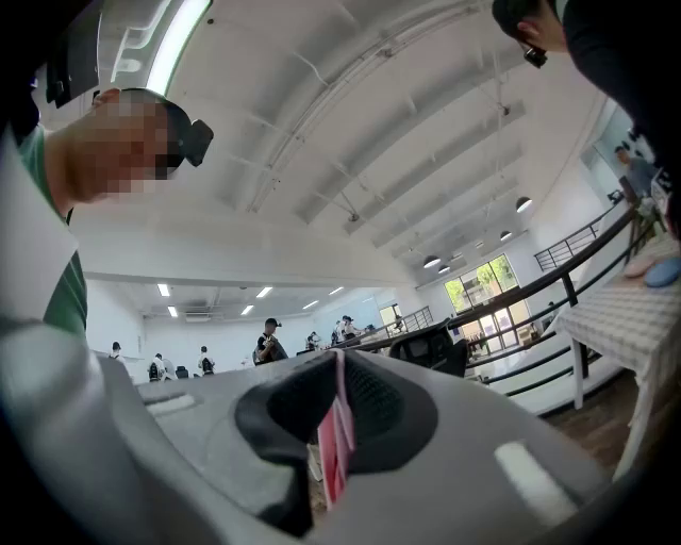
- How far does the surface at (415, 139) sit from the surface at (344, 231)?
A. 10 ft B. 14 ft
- A. 10 ft
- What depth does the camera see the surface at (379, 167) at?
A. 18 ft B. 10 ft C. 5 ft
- B. 10 ft
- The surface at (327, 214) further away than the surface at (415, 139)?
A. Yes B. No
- A. Yes
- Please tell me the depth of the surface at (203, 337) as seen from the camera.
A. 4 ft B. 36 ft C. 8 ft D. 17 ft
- D. 17 ft
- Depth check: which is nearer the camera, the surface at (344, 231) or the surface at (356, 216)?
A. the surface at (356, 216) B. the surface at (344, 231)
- A. the surface at (356, 216)
